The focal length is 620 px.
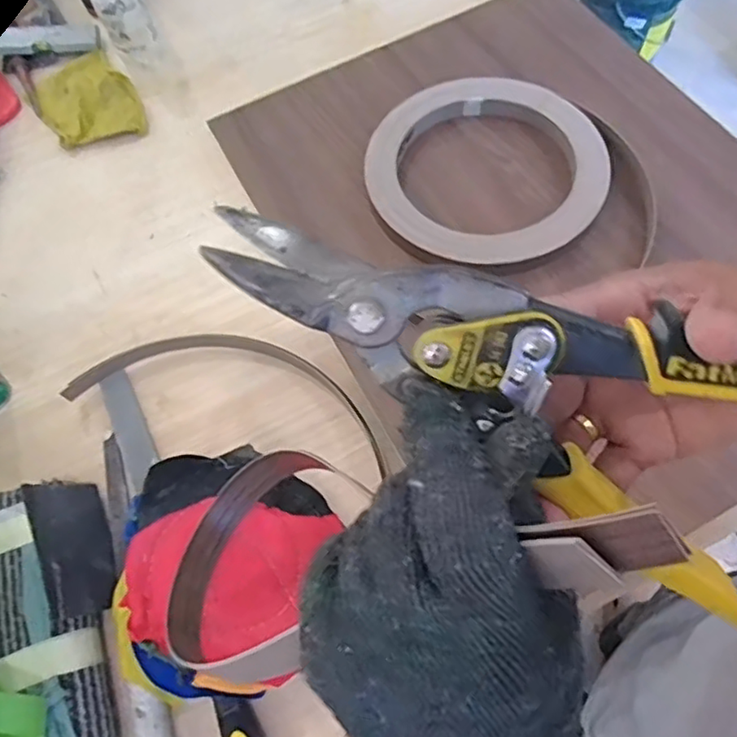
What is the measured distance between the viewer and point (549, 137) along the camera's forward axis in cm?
63.9

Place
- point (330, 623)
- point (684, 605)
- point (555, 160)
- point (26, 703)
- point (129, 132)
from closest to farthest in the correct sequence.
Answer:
point (330, 623)
point (26, 703)
point (684, 605)
point (555, 160)
point (129, 132)

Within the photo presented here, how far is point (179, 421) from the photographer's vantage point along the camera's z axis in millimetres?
568

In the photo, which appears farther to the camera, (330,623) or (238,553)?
(238,553)

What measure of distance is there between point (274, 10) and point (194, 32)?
108mm

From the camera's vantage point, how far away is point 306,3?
0.811m

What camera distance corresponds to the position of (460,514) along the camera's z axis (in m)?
0.172

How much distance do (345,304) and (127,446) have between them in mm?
420

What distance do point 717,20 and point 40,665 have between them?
87.70 inches

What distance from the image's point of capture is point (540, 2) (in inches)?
29.46

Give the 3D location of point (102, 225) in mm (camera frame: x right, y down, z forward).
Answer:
(-288, -155, 670)

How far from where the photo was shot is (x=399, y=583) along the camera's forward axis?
17.8cm

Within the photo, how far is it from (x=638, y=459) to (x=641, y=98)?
1.798ft

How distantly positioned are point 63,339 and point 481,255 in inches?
16.40

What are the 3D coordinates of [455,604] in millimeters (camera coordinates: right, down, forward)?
(24, 65, 169)

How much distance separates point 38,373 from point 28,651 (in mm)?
262

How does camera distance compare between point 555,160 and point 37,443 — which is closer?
point 37,443

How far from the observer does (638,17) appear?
1.524m

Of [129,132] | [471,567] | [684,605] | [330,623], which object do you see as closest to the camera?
[471,567]

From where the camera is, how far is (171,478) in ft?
1.623

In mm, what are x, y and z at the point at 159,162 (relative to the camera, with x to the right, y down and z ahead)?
(-236, -233, 698)

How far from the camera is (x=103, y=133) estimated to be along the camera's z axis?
722 millimetres

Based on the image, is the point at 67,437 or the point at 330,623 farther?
the point at 67,437
